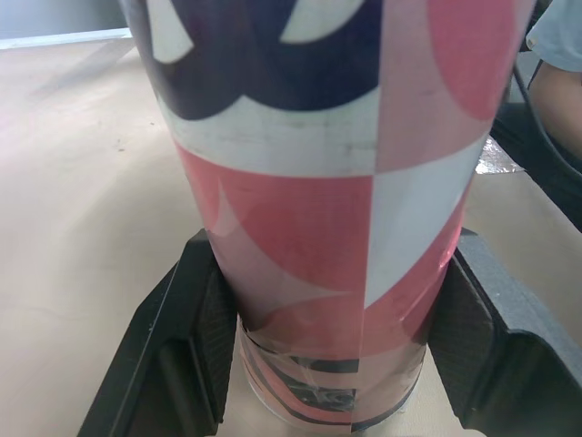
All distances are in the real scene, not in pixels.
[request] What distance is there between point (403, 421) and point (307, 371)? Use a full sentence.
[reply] The segment joining point (403, 421) and point (307, 371) has a length of 3.2 centimetres.
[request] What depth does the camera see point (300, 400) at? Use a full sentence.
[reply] The camera sees point (300, 400) at a depth of 7.9 centimetres.
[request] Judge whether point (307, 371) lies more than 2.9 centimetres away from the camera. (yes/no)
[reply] Yes.
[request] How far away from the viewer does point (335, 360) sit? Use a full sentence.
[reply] The distance from the camera to point (335, 360) is 6.7 centimetres.
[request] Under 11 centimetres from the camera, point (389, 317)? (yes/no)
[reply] Yes.
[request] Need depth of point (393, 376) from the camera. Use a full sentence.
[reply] Seen from the camera, point (393, 376) lies at a depth of 7.5 centimetres.
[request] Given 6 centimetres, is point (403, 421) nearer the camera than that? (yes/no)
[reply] No.
